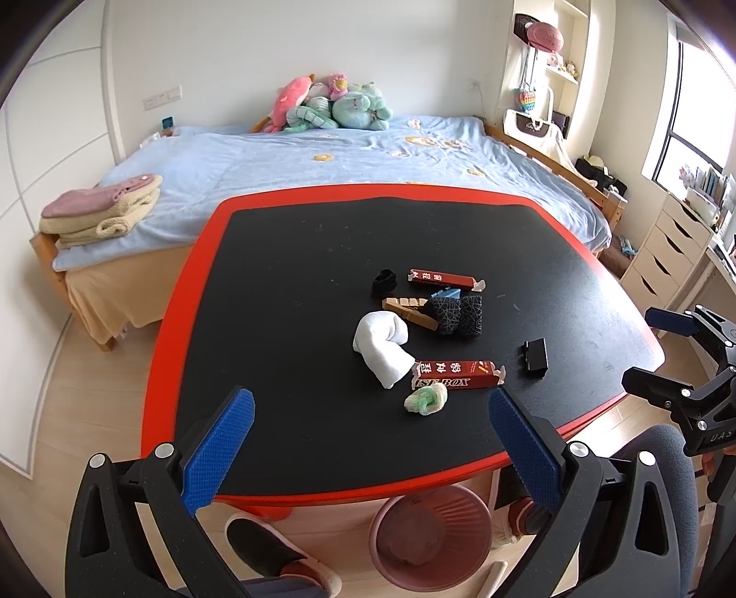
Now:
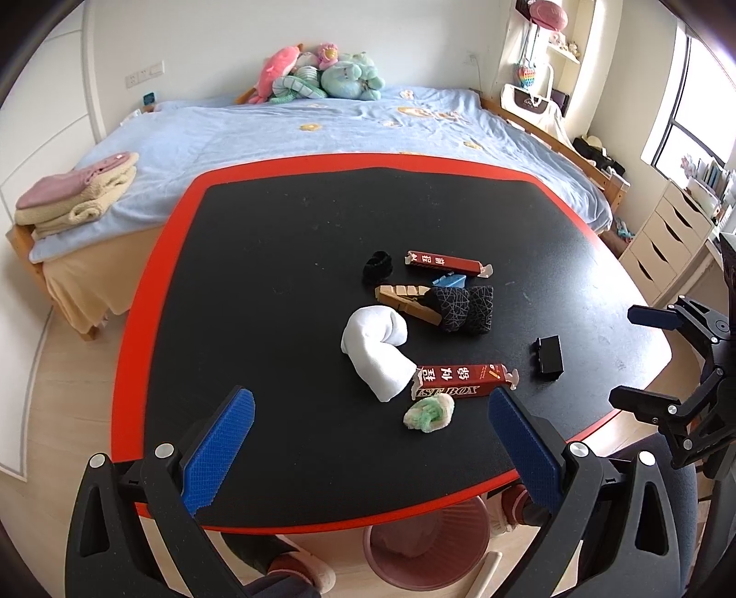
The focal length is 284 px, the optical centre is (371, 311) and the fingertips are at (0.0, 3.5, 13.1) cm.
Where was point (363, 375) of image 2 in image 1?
[370, 364]
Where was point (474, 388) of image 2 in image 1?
[465, 380]
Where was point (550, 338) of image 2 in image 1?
[536, 341]
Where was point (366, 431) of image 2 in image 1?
[372, 413]
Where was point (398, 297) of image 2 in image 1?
[401, 307]
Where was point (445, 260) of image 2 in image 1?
[442, 277]
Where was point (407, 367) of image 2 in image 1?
[407, 359]
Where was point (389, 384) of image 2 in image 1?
[391, 372]
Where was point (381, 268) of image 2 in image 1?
[387, 284]
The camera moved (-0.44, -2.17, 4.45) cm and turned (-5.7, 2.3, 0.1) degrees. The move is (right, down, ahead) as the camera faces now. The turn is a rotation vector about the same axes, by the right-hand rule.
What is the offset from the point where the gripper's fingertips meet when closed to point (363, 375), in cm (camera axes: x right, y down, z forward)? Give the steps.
In image 1: (370, 364)
Lens distortion: small
Corrected for the turn = (370, 364) rotated by (5.7, -2.3, -0.1) degrees = (359, 335)
Disparity in y = 335 − 375 = -40 px
Pixels from centre = 335 − 311 = 24 px
Depth = (focal length × move down − pixels from centre × move ahead) ÷ disparity = (284 × (-2.17) − 24 × 4.45) ÷ (-40) = (-616.28 − 106.8) ÷ (-40) = -723.08 ÷ (-40) = 18.1 cm
Right of the camera = (x − centre x) × depth ÷ focal length = (363 − 371) × 18.1 ÷ 284 = -0.5 cm
Down from the camera = (y − centre y) × depth ÷ focal length = (375 − 311) × 18.1 ÷ 284 = 4.1 cm
From the fingertips = (right, down, depth) − fingertips = (-0.5, 4.1, 18.1) − (0.0, 3.5, 13.1) = (-0.5, 0.6, 5.0) cm
Between the fingers? no
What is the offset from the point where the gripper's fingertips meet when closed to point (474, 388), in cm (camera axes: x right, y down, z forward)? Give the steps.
In image 1: (465, 380)
Lens distortion: small
Corrected for the turn = (465, 380) rotated by (5.7, -2.3, -0.1) degrees = (451, 350)
Disparity in y = 350 − 388 = -38 px
Pixels from centre = 350 − 311 = 39 px
Depth = (focal length × move down − pixels from centre × move ahead) ÷ disparity = (284 × (-2.17) − 39 × 4.45) ÷ (-38) = (-616.28 − 173.55) ÷ (-38) = -789.83 ÷ (-38) = 20.8 cm
Right of the camera ≈ 8.1 cm
Down from the camera ≈ 6.0 cm
From the fingertips = (right, down, depth) − fingertips = (8.1, 6.0, 20.8) − (0.0, 3.5, 13.1) = (8.1, 2.5, 7.7) cm
Between the fingers? no
